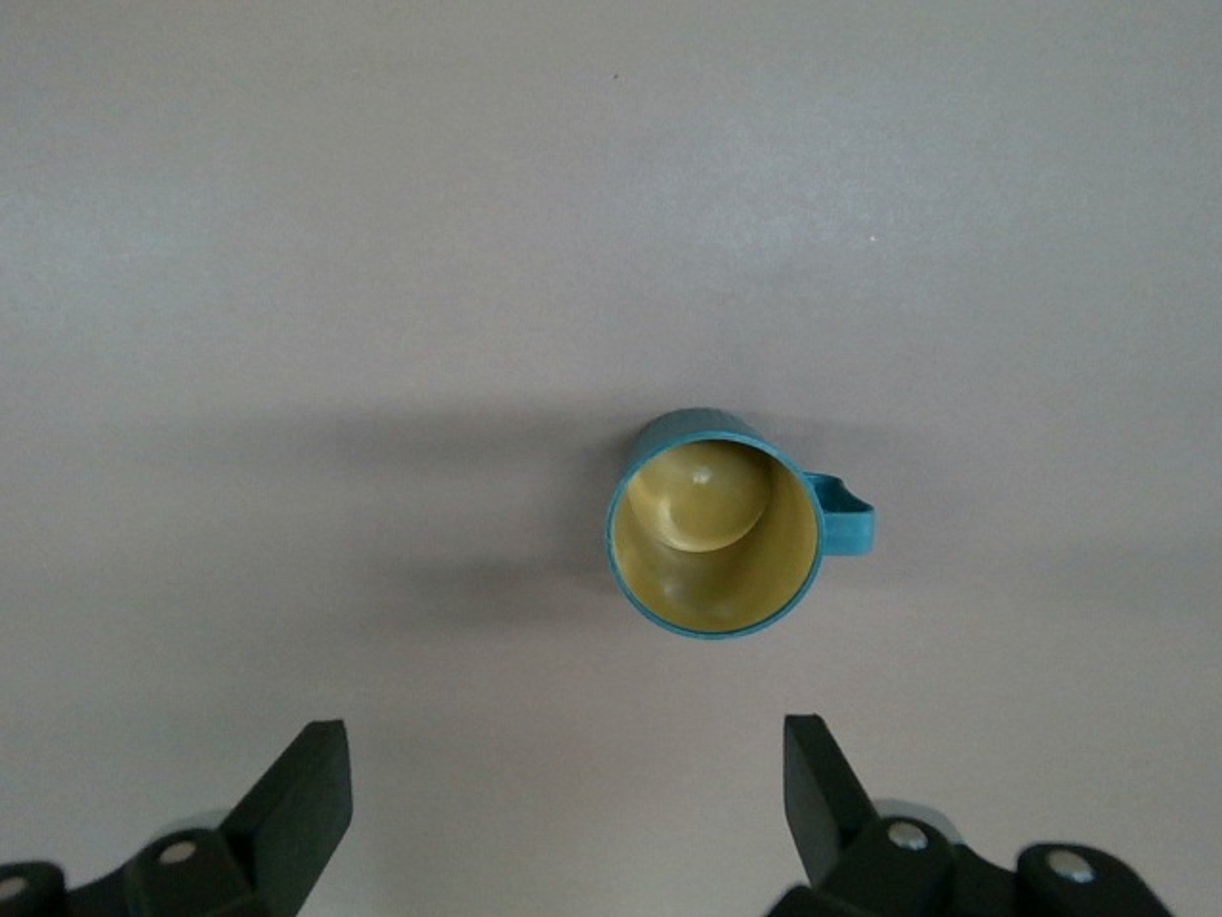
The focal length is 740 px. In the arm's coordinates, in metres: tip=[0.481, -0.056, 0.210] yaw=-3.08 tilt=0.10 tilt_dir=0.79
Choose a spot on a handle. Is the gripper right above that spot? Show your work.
Handle: at (846, 514)
Where the gripper would land: (608, 555)
Error right in the image ≈ 0.093 m
Error up in the image ≈ 0.014 m
Image right, in the arm's axes = (cos(yaw), sin(yaw)) = (cos(-3.08), sin(-3.08)) = (-0.998, -0.062)
Image up, in the arm's axes = (-sin(yaw), cos(yaw)) = (0.062, -0.998)
Move = error right * image right + error up * image up = 0.093 * (-0.998, -0.062) + 0.014 * (0.062, -0.998) = (-0.092, -0.020) m
Goal = tip + move = (0.481, -0.056) + (-0.092, -0.020) = (0.389, -0.076) m
Distance to move = sqrt((-0.092)^2 + (-0.020)^2) = 0.094 m
Lined up (within 0.02 m)? 0.094 >= 0.02, so no
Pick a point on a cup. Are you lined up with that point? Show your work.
Cup: at (722, 533)
Where the gripper would land: (608, 555)
Error right in the image ≈ 0.051 m
Error up in the image ≈ -0.015 m, ignoring height (the point only appears above the landing spot because of the viewpoint)
Image right, in the arm's axes = (cos(yaw), sin(yaw)) = (cos(-3.08), sin(-3.08)) = (-0.998, -0.062)
Image up, in the arm's axes = (-sin(yaw), cos(yaw)) = (0.062, -0.998)
Move = error right * image right + error up * image up = 0.051 * (-0.998, -0.062) + (-0.015) * (0.062, -0.998) = (-0.052, 0.012) m
Goal = tip + move = (0.481, -0.056) + (-0.052, 0.012) = (0.429, -0.044) m
Distance to move = sqrt((-0.052)^2 + 0.012^2) = 0.053 m
Lined up (within 0.02 m)? 0.053 >= 0.02, so no
